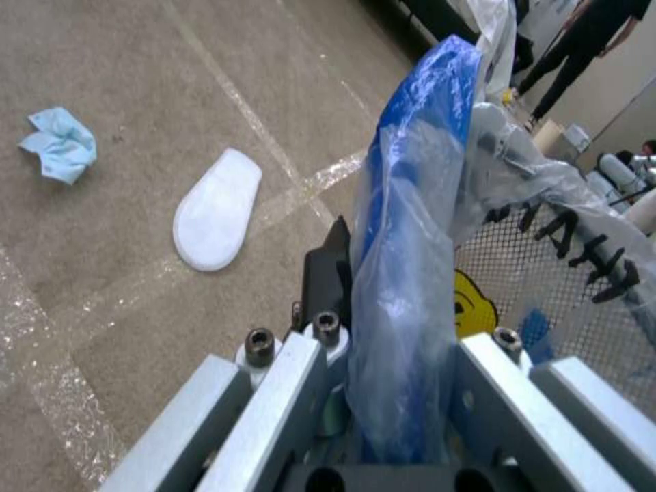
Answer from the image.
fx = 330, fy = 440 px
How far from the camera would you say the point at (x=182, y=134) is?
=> about 25.6 inches
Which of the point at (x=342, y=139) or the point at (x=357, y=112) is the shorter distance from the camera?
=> the point at (x=342, y=139)
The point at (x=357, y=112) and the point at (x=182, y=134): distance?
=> about 28.0 inches
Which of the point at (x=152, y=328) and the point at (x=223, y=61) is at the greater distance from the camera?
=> the point at (x=223, y=61)
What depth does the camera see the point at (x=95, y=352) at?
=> about 15.2 inches
